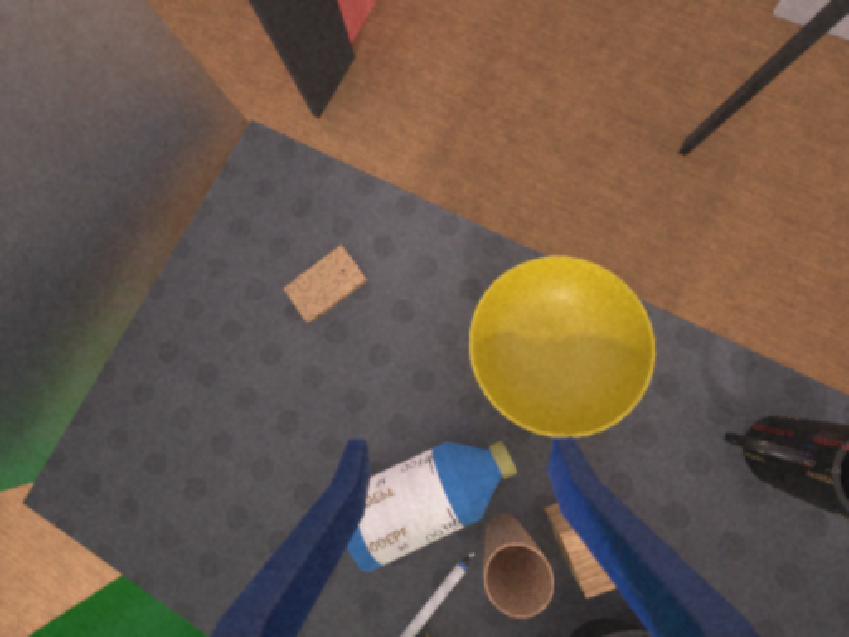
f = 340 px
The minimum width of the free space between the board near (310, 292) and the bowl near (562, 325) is 0.13 m.
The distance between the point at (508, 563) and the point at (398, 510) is 0.13 m.
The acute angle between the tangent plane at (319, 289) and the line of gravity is 90°.
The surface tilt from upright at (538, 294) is 51°.
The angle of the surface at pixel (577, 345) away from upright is 85°.
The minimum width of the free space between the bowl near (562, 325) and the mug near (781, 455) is 0.08 m.
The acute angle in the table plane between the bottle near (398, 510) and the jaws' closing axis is 25°.
